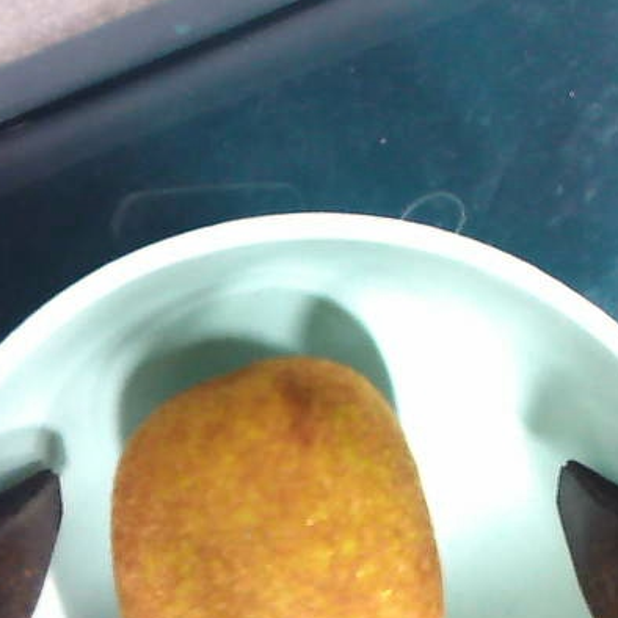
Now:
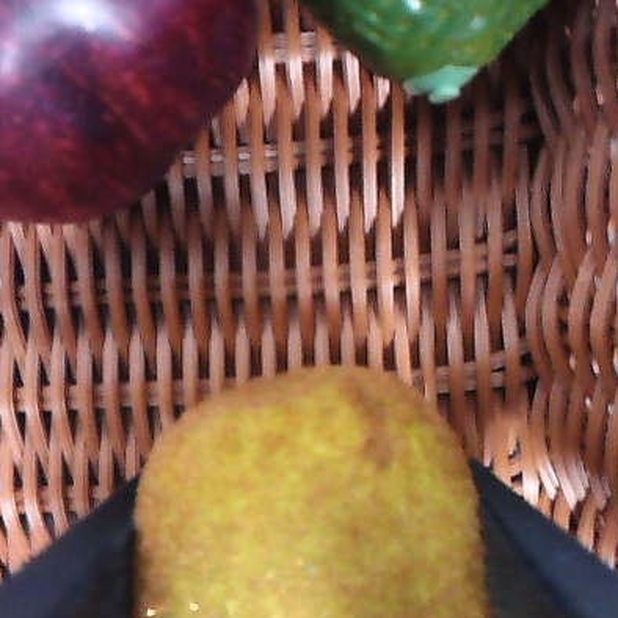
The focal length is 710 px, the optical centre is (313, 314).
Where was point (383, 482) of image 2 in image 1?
moved
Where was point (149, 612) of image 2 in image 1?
moved
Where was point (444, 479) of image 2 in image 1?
moved
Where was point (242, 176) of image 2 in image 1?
out of view
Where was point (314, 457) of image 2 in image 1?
moved
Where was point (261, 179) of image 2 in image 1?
out of view
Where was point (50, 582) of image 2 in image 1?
on the gripper
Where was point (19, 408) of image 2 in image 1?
out of view
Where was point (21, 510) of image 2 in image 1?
out of view
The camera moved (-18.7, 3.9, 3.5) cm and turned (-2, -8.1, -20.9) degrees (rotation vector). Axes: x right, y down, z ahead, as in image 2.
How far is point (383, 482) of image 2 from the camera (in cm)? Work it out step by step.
In image 1: it moved, so can't triangulate
Depth ≈ 8.9 cm
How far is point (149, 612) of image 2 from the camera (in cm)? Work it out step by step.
In image 1: it moved, so can't triangulate
Depth ≈ 9.0 cm
